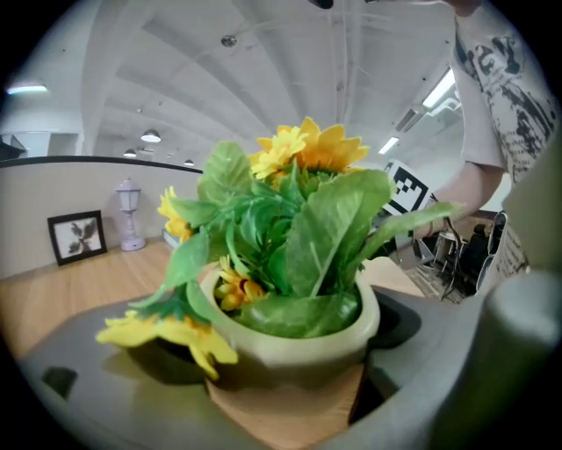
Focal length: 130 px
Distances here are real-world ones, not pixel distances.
### How much is the distance from the spot at pixel column 203, row 136 to the spot at pixel column 212, row 128?
Somewhere around 71 cm.

### What's the camera's distance to the spot at pixel column 212, row 128?
401 cm or so.

### What's the distance to the spot at pixel column 334, row 114 from the camera position?
That's 300 cm.

### Is the spot at pixel column 275, row 127 more than 1000 cm from where the picture was taken?
no

